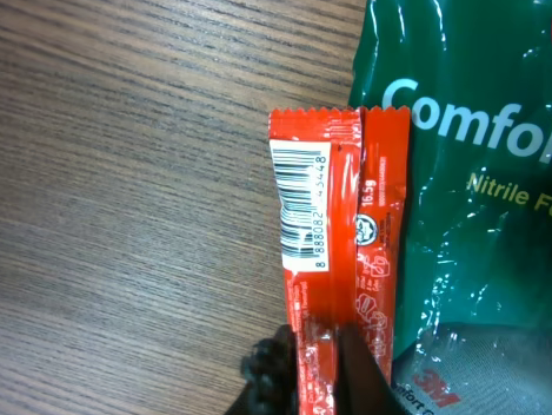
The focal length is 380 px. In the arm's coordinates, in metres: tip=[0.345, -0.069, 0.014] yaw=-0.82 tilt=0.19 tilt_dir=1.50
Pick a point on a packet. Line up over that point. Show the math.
Packet: pixel (544, 83)
Spot straight below the gripper: (329, 293)
Offset right in the picture ≈ 0.043 m
Offset up in the picture ≈ 0.062 m
Picture right, in the arm's axes = (cos(yaw), sin(yaw)) = (cos(-0.82), sin(-0.82)) = (0.682, -0.731)
Picture up, in the arm's axes = (-sin(yaw), cos(yaw)) = (0.731, 0.682)
Move = offset right × picture right + offset up × picture up = 0.043 × (0.682, -0.731) + 0.062 × (0.731, 0.682) = (0.075, 0.011) m
New position = tip + move = (0.345, -0.069) + (0.075, 0.011) = (0.420, -0.058) m
Distance to move = √(0.075² + 0.011²) = 0.076 m
Lined up before the move (within 0.02 m)? 0.076 ≥ 0.02, so no
